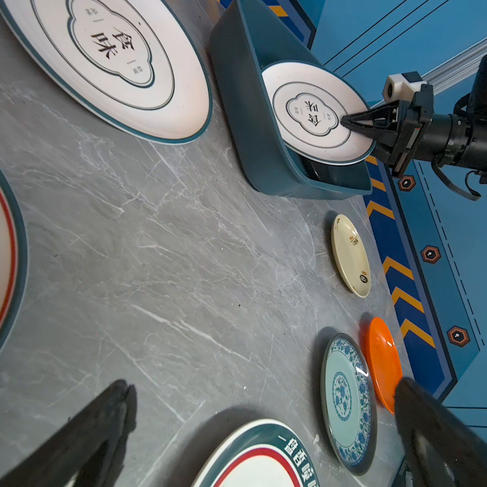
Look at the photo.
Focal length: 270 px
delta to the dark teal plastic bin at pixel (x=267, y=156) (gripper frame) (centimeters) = right by 0.7 / up by 2.9 / forward by 24.7
